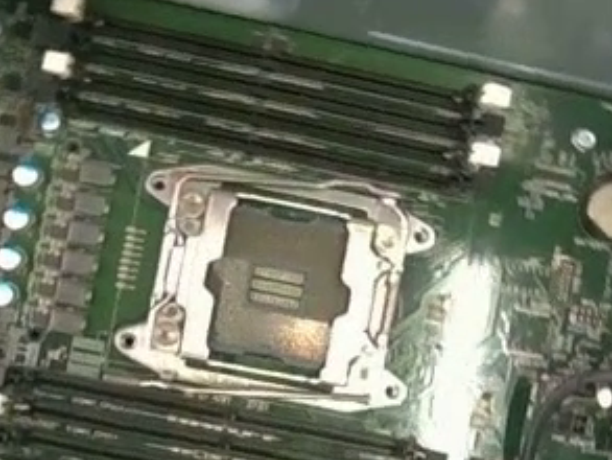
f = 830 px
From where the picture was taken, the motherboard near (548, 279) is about 11.9 in away.
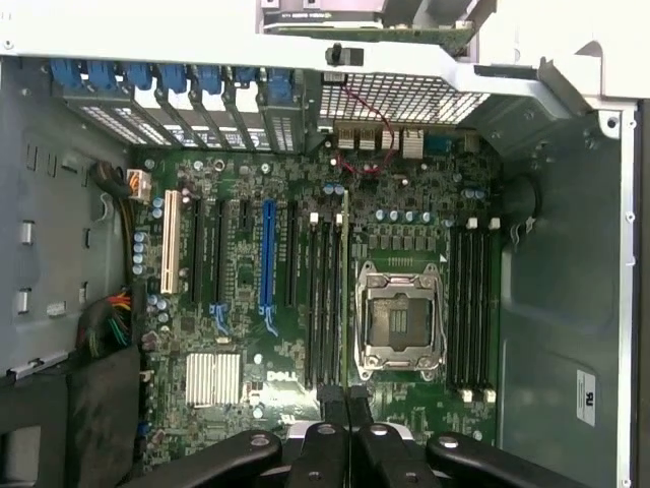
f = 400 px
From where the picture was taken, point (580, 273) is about 10.1 in away.
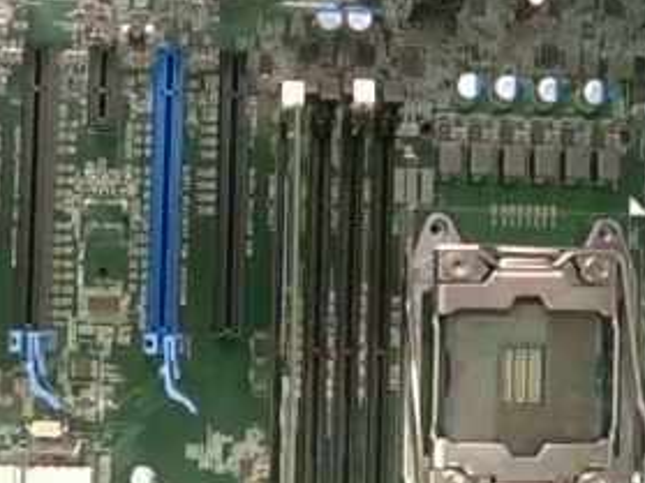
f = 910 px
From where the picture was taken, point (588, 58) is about 12.2 in away.
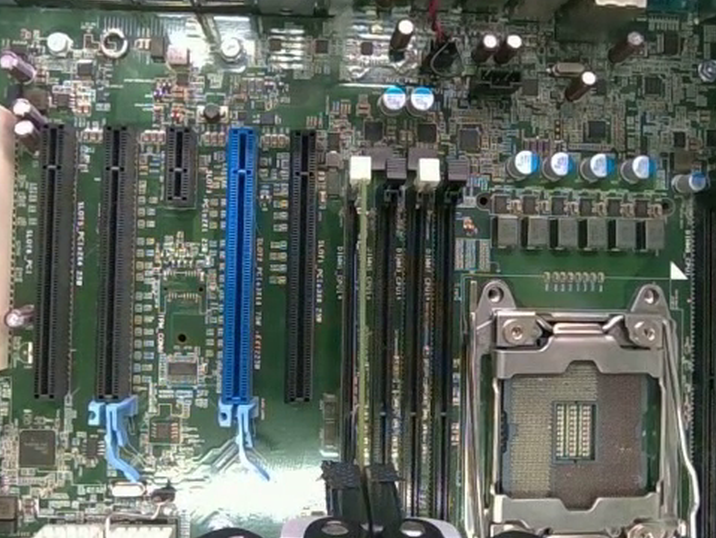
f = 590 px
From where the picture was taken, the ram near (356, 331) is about 7.8 in away.
